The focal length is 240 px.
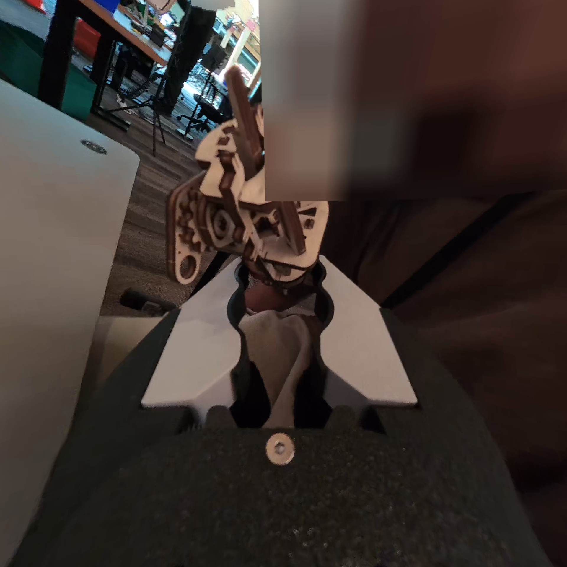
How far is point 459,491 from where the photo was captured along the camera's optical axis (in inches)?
1.79

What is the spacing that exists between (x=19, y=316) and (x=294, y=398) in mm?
219

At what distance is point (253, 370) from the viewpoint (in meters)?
0.216

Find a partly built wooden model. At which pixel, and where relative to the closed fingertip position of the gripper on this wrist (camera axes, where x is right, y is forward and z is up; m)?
(245, 212), offset (-0.013, -0.069, 0.011)

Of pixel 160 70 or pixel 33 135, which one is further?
pixel 160 70

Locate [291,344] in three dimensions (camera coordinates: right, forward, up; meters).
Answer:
(0.009, 0.263, -0.068)

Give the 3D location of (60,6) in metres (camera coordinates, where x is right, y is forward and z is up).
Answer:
(-0.942, 1.003, 1.167)

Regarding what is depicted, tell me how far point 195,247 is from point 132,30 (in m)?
1.888

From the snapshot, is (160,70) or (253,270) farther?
(160,70)

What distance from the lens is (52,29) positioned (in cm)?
104.4

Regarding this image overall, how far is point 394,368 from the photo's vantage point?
2.79 inches

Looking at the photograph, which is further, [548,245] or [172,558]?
[548,245]

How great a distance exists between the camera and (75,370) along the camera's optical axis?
16.8 centimetres

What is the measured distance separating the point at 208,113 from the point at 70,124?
12.791 ft

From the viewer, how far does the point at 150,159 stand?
80.96 inches

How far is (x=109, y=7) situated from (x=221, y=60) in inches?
88.64

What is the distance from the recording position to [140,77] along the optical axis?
369.7 cm

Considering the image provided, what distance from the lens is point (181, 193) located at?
0.266ft
